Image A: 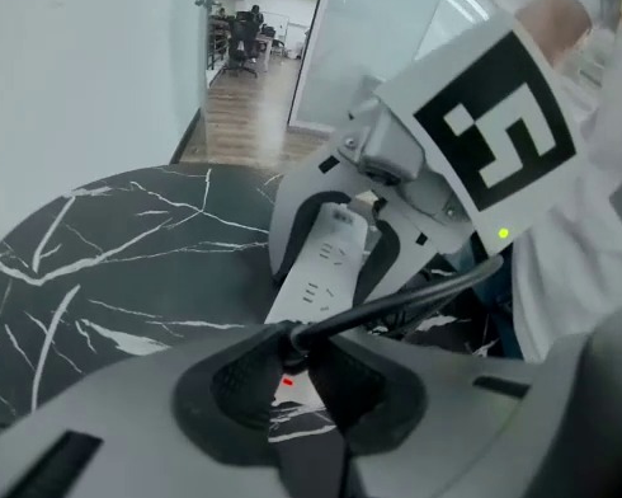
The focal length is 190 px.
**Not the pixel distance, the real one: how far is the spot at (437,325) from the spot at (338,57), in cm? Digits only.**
208.7

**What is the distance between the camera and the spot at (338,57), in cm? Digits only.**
125.2

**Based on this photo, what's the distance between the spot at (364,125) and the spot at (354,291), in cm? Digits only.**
11.6

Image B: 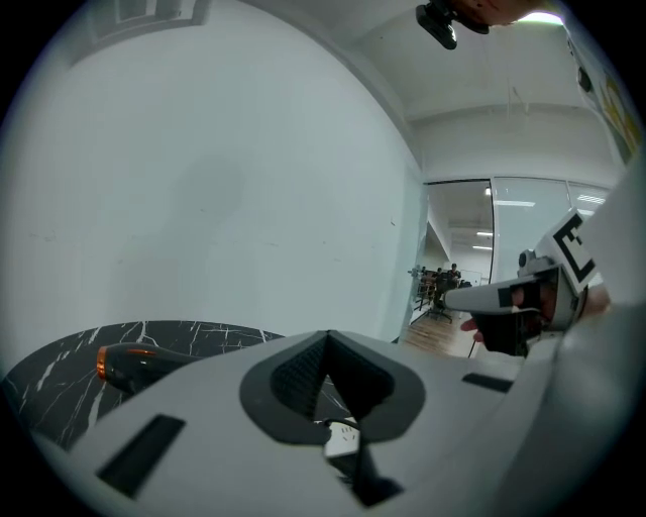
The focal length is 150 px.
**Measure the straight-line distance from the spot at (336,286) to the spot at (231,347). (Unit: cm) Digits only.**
63.5

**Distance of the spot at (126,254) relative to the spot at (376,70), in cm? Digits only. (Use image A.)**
224.9

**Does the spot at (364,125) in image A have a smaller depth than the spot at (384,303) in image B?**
Yes.

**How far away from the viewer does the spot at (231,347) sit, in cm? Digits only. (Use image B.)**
33.3

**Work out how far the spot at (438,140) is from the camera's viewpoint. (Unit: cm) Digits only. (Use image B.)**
159.0

